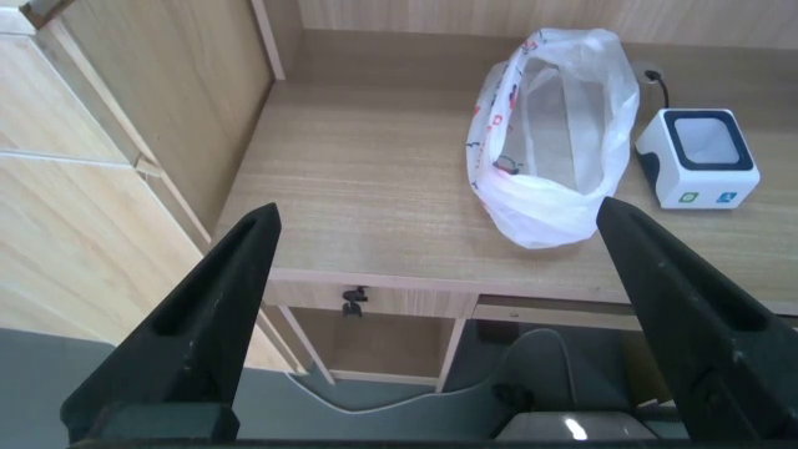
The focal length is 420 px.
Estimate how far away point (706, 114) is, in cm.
50.9
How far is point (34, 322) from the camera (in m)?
0.984
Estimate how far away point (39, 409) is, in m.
1.079
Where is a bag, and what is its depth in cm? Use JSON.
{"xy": [555, 111], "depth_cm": 60.1}
